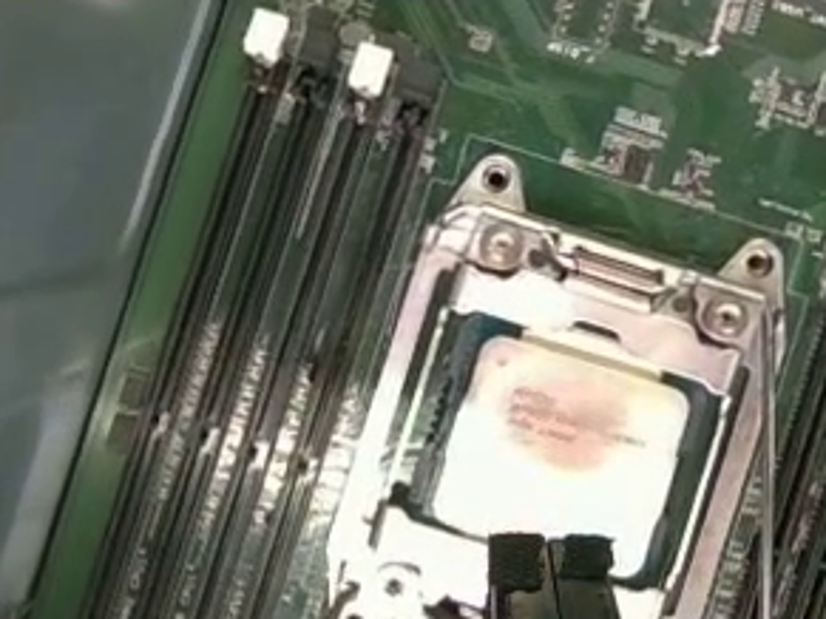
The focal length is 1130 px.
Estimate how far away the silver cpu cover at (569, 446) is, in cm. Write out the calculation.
Physical size ≈ 7.6 cm
Edges: (377, 389), (742, 498)
Size in pixels = √((742 − 377)² + (498 − 389)²) = 381 px
Depth = focal length × physical size / size in pixels = 1130 × 7.6 / 381 = 22.5 cm
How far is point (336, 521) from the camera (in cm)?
22.3
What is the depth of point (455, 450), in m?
0.22
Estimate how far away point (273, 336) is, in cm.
22.4
